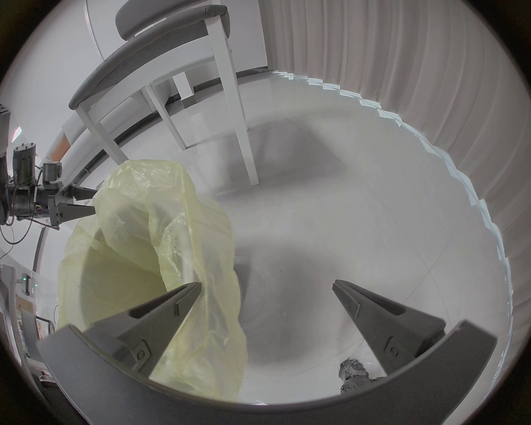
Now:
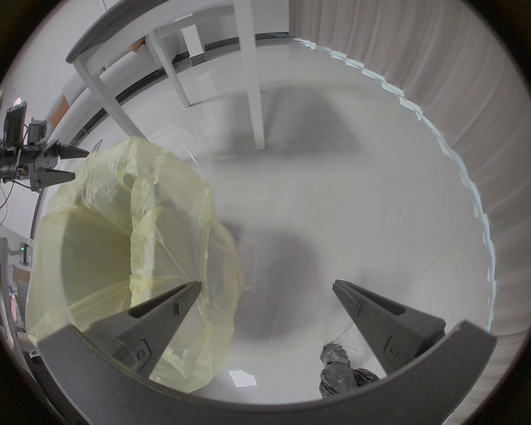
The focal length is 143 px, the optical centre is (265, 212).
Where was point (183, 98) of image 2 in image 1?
[179, 141]
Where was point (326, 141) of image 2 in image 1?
[314, 168]
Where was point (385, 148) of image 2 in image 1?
[370, 163]
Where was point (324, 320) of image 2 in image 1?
[338, 337]
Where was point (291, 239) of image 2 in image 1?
[294, 264]
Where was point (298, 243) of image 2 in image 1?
[301, 266]
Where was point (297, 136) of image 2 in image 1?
[287, 167]
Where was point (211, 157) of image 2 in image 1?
[211, 195]
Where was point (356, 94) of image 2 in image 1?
[336, 117]
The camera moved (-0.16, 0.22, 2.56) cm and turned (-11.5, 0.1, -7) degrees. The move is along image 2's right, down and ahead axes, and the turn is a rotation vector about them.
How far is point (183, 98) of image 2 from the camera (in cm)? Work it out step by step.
Match in image 1: (179, 141)
Lens distortion: too large to triangulate
Estimated depth ≈ 49.2 cm
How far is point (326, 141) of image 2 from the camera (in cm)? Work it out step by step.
Match in image 1: (314, 168)
Lens distortion: too large to triangulate
Estimated depth ≈ 39.6 cm
